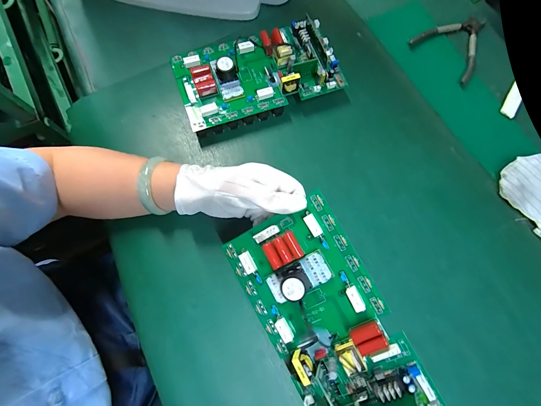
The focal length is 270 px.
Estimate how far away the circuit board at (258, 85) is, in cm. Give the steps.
Edges: (181, 96), (334, 50)
Real size across the view ≈ 23.4 cm
Size in pixels = √((334 − 181)² + (96 − 50)²) = 160 px
Depth = focal length × real size ÷ size in pixels = 270 × 23.4 ÷ 160 = 39.5 cm
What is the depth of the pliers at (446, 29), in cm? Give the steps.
Edges: (410, 38), (468, 81)
Real size across the view ≈ 12.0 cm
Size in pixels = √((468 − 410)² + (81 − 38)²) = 72 px
Depth = focal length × real size ÷ size in pixels = 270 × 12.0 ÷ 72 = 45.0 cm
